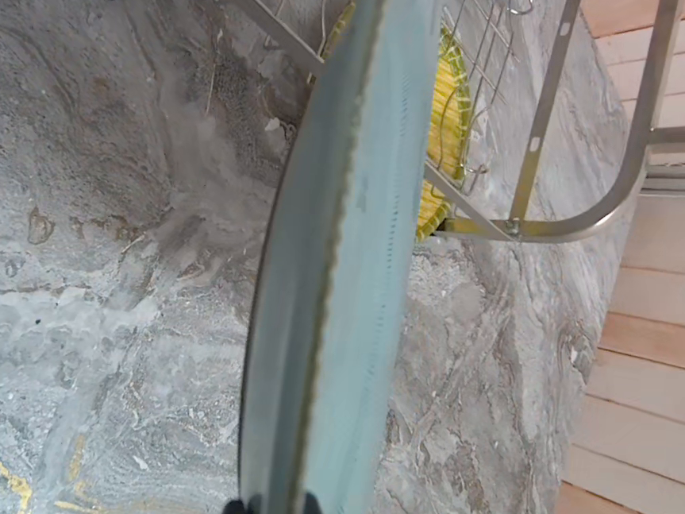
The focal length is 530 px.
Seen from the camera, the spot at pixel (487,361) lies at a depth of 57.6 centimeters.
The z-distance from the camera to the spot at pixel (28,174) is 23.5 centimeters.
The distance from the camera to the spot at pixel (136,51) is 26.7 centimeters.
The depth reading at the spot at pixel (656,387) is 79.8 centimeters.
